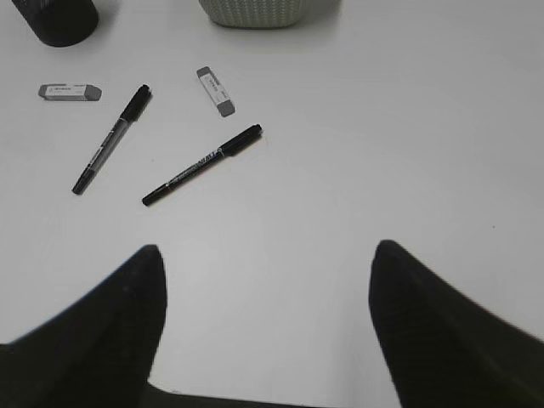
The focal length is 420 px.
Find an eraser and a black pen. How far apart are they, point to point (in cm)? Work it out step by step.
Eraser: at (52, 91), depth ~ 45.7 cm
Black pen: at (246, 138), depth ~ 42.2 cm
Difference in the image plane ~ 22.1 cm
Depth difference = 45.7 - 42.2 = 3.5 cm
Straight-line distance = sqrt(difference in the image plane**2 + depth difference**2) = sqrt(22.1**2 + 3.5**2) = 22.4 cm
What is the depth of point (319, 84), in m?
0.461
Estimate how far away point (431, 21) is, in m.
0.496
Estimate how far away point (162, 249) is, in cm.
38.2
